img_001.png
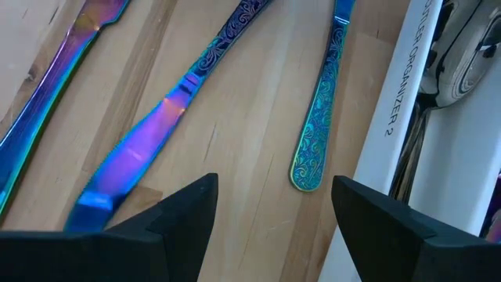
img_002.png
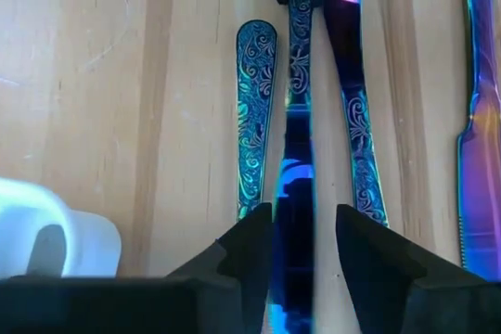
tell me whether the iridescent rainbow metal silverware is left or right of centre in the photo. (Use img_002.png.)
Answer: Right
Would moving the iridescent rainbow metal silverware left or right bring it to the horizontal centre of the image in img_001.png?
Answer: Right
